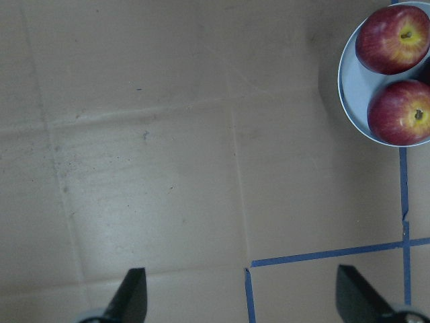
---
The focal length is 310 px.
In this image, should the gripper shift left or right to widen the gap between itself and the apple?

Left.

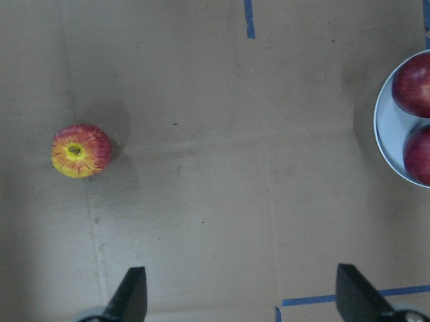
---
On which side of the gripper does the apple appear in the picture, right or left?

Left.

